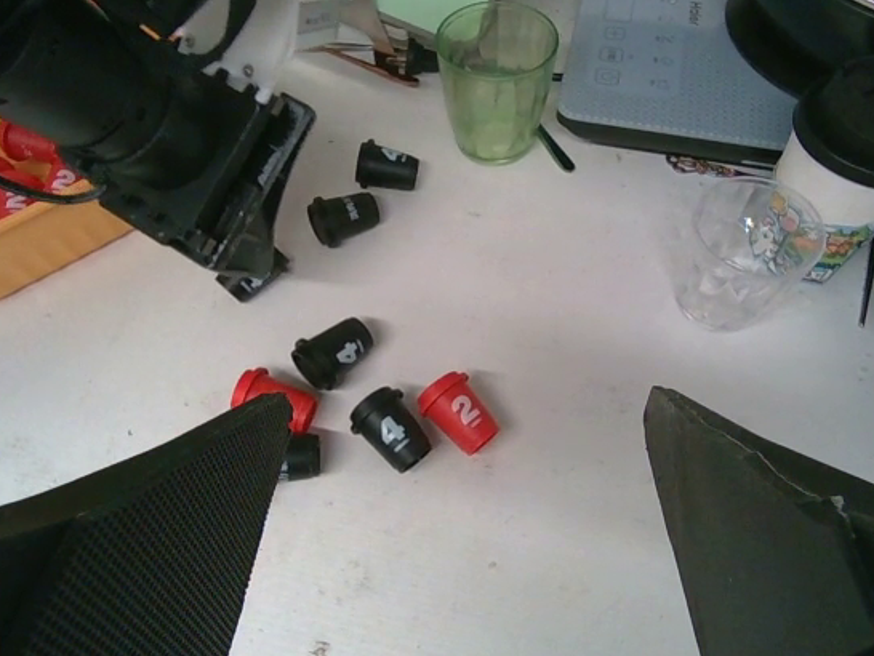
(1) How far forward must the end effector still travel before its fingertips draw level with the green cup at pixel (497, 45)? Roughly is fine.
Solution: Approximately 15 in
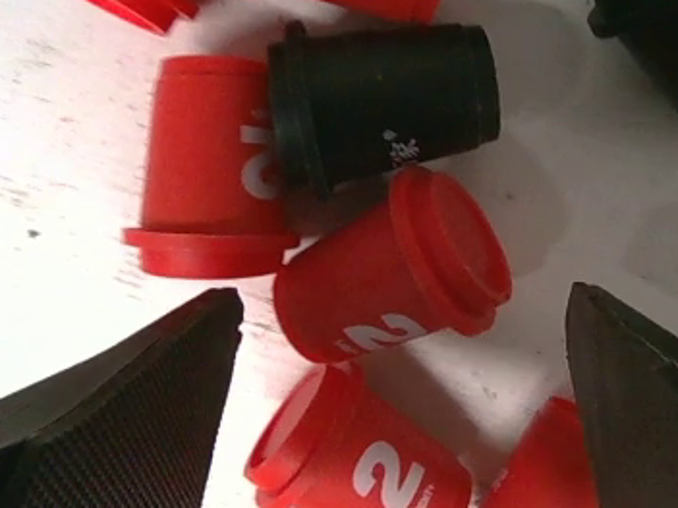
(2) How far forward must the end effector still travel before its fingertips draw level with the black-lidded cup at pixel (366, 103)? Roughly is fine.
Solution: Approximately 1 in
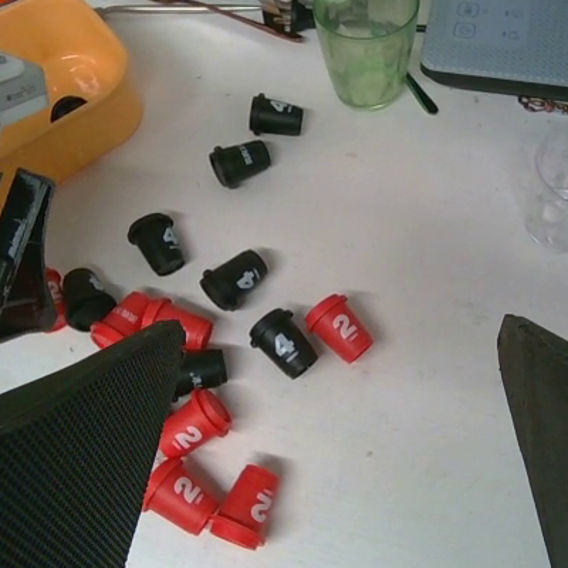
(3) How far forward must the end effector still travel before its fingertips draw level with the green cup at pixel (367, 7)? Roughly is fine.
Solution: Approximately 15 in
